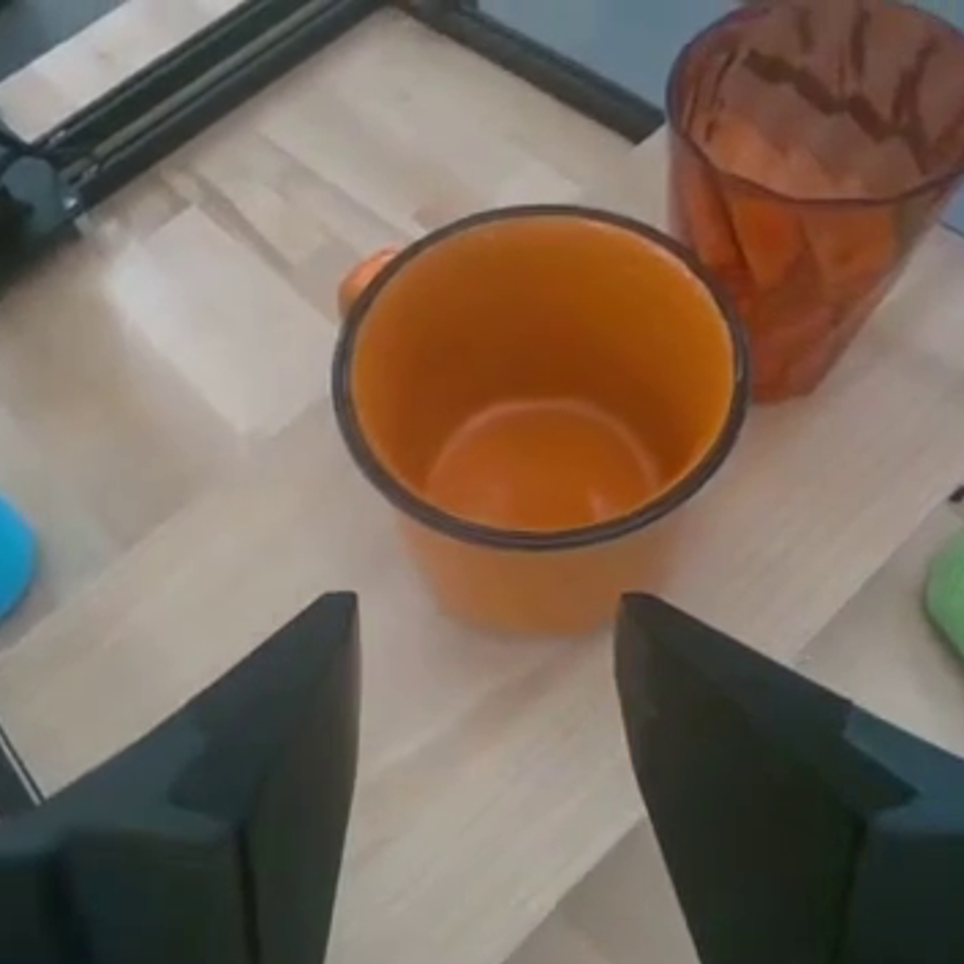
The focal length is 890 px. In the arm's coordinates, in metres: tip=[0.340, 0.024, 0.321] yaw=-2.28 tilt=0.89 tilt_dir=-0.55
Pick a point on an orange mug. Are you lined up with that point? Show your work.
Orange mug: at (543, 349)
Going straight down, the gripper lands at: (578, 849)
Gap right in the image ≈ 0.003 m
Gap up in the image ≈ 0.154 m
Image right, in the arm's axes = (cos(yaw), sin(yaw)) = (cos(-2.28), sin(-2.28)) = (-0.651, -0.759)
Image up, in the arm's axes = (-sin(yaw), cos(yaw)) = (0.759, -0.651)
Move = gap right · image right + gap up · image up = 0.003 · (-0.651, -0.759) + 0.154 · (0.759, -0.651) = (0.115, -0.103) m
Target = tip + move = (0.340, 0.024) + (0.115, -0.103) = (0.455, -0.079) m
Distance to move = √(0.115² + (-0.103)²) = 0.154 m
Lined up (within 0.02 m)? 0.154 ≥ 0.02, so no
